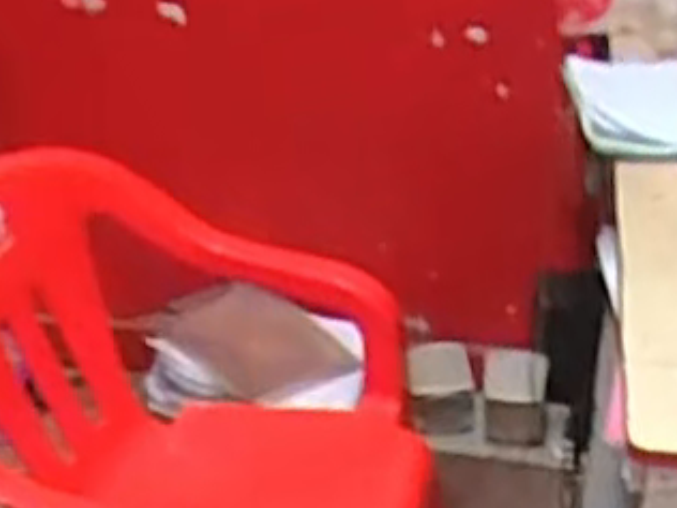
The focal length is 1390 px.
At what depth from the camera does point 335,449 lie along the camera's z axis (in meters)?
1.622

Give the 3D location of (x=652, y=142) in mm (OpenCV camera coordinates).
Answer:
(369, -131, 1613)

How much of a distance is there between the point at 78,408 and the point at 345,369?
0.520 m

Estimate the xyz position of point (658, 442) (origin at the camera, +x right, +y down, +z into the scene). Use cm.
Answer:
(26.6, 15.7, 113.2)

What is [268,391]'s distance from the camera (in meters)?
2.099

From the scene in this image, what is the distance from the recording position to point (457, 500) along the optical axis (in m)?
2.073

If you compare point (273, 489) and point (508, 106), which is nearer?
point (273, 489)

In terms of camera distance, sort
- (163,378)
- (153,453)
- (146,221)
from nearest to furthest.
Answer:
(153,453)
(146,221)
(163,378)

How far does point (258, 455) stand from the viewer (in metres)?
1.582

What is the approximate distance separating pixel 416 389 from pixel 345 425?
0.830 ft

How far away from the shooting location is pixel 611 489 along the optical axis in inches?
82.63

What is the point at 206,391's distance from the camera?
7.030ft

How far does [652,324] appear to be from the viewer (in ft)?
4.113

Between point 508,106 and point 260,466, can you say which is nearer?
point 260,466

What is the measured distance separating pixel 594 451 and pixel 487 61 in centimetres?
62.9

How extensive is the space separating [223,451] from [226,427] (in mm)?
63

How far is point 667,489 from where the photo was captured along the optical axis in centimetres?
121.0

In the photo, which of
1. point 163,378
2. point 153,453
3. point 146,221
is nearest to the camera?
point 153,453

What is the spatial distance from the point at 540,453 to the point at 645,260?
665 mm

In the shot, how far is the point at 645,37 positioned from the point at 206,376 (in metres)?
0.806

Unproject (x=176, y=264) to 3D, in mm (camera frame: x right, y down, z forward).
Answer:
(-222, 15, 1932)

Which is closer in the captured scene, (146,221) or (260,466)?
(260,466)

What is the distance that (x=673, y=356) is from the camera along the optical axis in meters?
1.214
